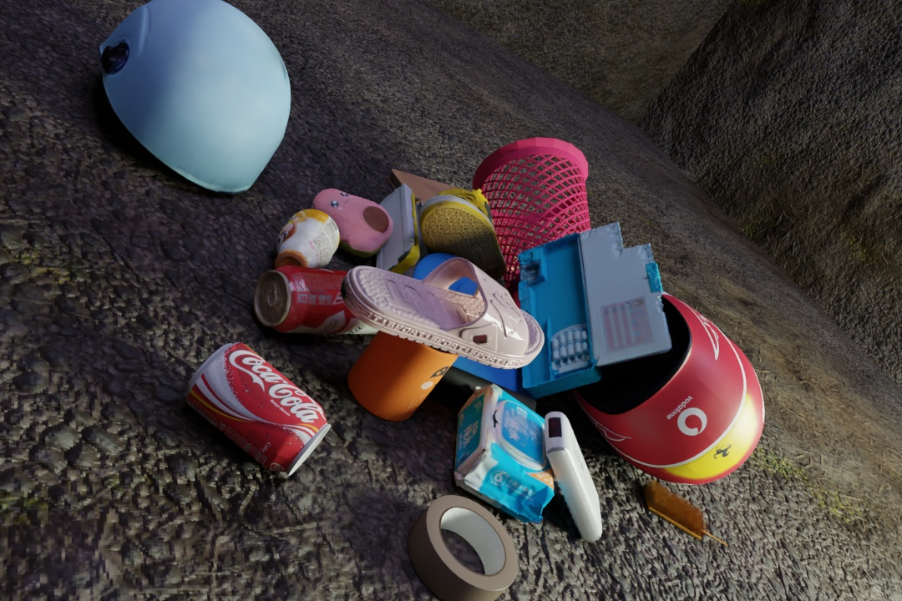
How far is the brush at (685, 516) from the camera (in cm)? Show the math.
Edges: (643, 490), (726, 542)
True span across the view ≈ 12.0 cm
Span in the image = √((726 − 643)² + (542 − 490)²) = 98 px
Focal length ≈ 770 px
Distance from the camera = focal length × true span / span in the image = 770 × 12.0 / 98 = 94.3 cm
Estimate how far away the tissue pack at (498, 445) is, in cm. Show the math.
Edges: (503, 389), (503, 511)
True span across the view ≈ 12.4 cm
Span in the image = 511 − 389 = 122 px
Distance from the camera = focal length × true span / span in the image = 770 × 12.4 / 122 = 78.3 cm
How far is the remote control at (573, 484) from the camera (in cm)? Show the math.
Edges: (547, 413), (597, 539)
True span across the view ≈ 13.9 cm
Span in the image = √((597 − 547)² + (539 − 413)²) = 136 px
Distance from the camera = focal length × true span / span in the image = 770 × 13.9 / 136 = 78.7 cm
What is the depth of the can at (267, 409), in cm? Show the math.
Edges: (202, 363), (312, 452)
True span across the view ≈ 11.3 cm
Span in the image = √((312 − 202)² + (452 − 363)²) = 141 px
Distance from the camera = focal length × true span / span in the image = 770 × 11.3 / 141 = 61.7 cm
